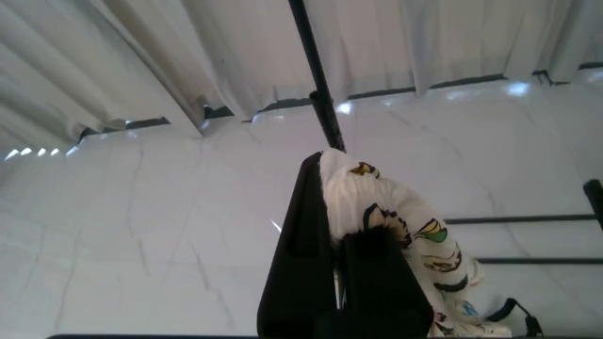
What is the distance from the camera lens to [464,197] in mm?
1128

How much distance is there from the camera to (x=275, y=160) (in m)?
1.532

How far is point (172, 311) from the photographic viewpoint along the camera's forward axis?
1.224m

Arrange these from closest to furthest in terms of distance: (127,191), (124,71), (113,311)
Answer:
(113,311)
(124,71)
(127,191)

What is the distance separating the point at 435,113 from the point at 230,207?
41.06 inches

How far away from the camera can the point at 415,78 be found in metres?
1.385

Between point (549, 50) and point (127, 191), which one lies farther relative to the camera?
point (127, 191)

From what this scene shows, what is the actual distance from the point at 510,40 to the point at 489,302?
1.037 metres

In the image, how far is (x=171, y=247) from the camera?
1.419 m

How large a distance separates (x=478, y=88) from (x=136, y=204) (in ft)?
5.959

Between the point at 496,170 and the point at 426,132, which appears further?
the point at 426,132

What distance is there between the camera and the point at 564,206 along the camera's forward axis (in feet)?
3.291

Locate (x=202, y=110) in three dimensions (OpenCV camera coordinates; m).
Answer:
(-0.591, -0.364, 1.843)

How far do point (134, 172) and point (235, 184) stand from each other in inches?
28.83

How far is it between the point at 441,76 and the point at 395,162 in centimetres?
48.7

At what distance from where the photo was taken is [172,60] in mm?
1559

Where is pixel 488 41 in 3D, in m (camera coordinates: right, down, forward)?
(0.790, -0.542, 1.272)

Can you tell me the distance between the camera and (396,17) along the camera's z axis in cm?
123.6

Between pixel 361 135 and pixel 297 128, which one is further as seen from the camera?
pixel 297 128

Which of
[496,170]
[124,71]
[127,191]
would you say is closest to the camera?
[496,170]

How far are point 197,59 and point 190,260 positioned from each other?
3.000ft

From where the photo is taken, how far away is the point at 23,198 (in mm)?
2023

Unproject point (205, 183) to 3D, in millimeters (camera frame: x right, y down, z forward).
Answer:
(-488, 64, 1586)
